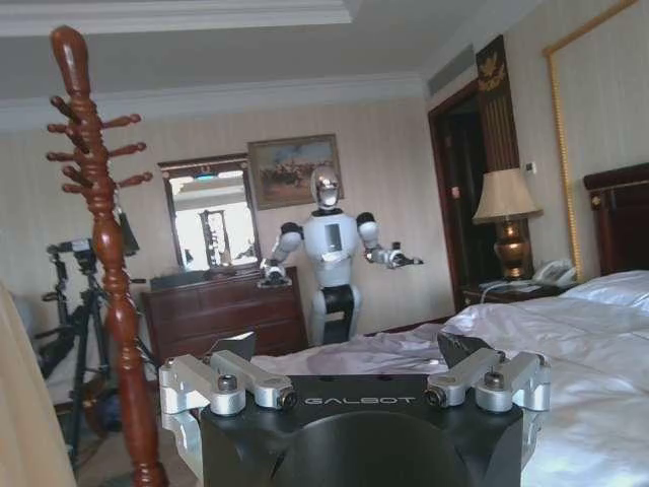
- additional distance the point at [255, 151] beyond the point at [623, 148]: 1.49 metres.
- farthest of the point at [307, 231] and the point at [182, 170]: The point at [182, 170].
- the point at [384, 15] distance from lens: 2.71 metres.
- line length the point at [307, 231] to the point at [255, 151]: 1.74 metres.
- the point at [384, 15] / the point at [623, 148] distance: 1.70 metres.
